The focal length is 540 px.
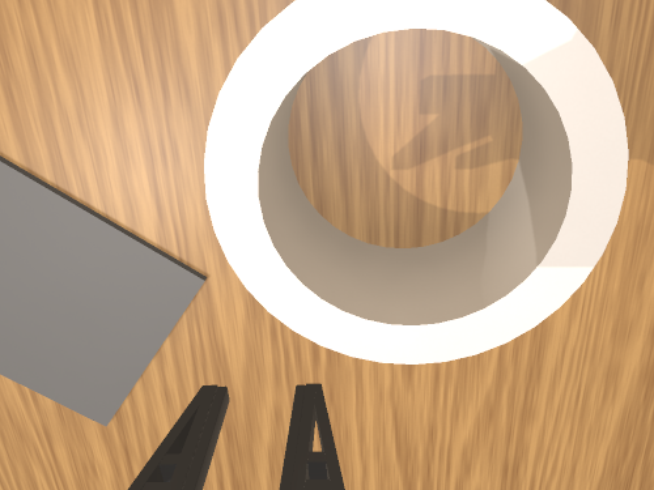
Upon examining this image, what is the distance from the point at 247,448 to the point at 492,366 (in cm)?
10.9

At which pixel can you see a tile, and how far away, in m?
(46, 289), 0.205 m

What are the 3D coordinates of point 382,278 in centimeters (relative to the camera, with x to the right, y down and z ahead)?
(1.8, 1.1, 16.8)

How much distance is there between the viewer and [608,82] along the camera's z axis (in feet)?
0.374

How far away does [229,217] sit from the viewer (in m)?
0.136

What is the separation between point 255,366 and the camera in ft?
0.710

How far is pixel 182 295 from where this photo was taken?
201mm

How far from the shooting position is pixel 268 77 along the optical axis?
0.395ft

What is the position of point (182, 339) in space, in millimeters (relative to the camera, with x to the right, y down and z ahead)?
(-55, 36, 213)

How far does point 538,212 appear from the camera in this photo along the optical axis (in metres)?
0.146

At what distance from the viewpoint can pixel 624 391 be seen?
0.680 ft

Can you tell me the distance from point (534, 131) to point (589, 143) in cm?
3.4

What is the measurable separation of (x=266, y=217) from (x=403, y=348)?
0.052 meters

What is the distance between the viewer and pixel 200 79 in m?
0.170
